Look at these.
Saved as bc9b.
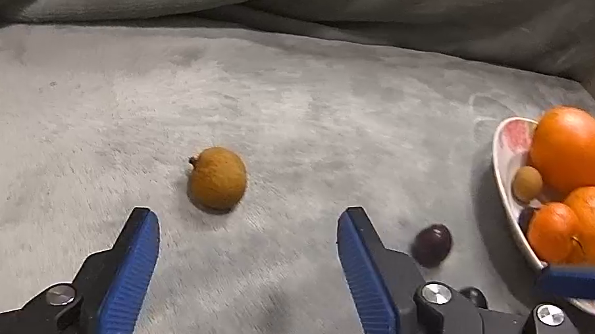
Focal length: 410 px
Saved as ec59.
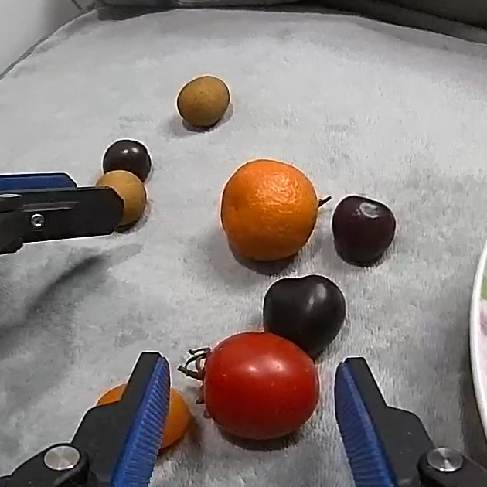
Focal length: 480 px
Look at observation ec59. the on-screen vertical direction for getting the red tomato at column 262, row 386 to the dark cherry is up
